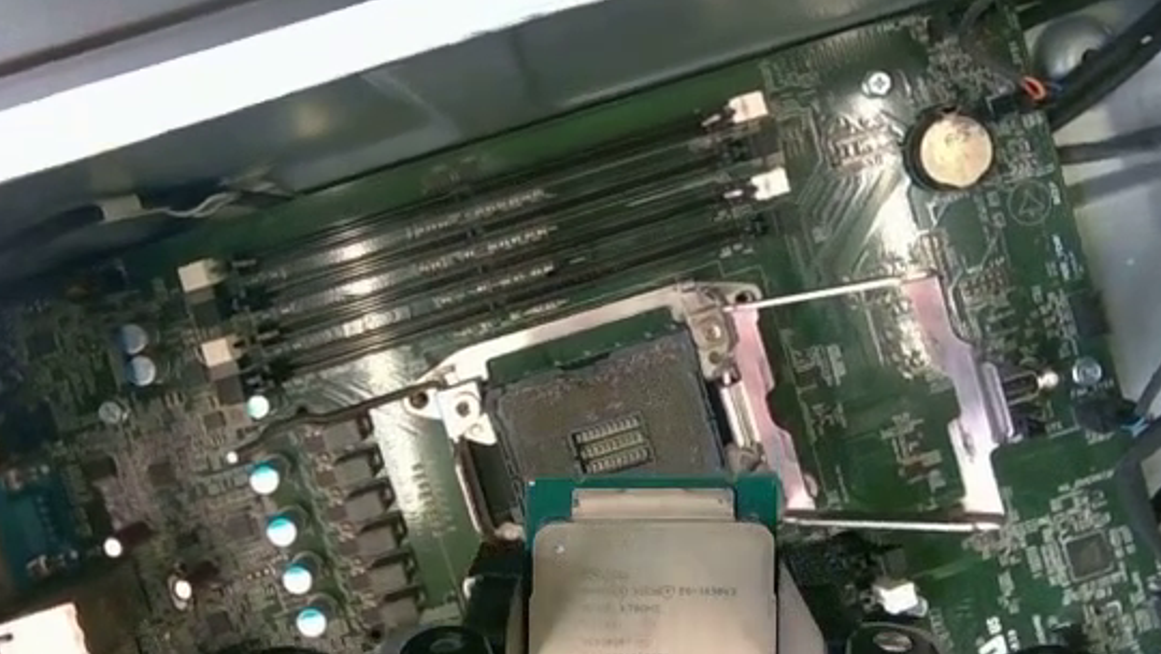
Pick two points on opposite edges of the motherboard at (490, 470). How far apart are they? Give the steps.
Physical span ~ 30.5 cm
Opposite edges: (11, 575), (1103, 336)
Apparent span = sqrt((1103 - 11)**2 + (575 - 336)**2) = 1118 px
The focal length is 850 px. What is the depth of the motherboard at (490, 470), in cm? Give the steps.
Distance from the camera = focal length * physical span / apparent span = 850 * 30.5 / 1118 = 23.2 cm
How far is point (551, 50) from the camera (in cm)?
15.5
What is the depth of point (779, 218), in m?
0.237
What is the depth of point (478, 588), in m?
0.130
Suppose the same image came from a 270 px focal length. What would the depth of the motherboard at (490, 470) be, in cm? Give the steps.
Distance from the camera = focal length * physical span / apparent span = 270 * 30.5 / 1118 = 7.4 cm
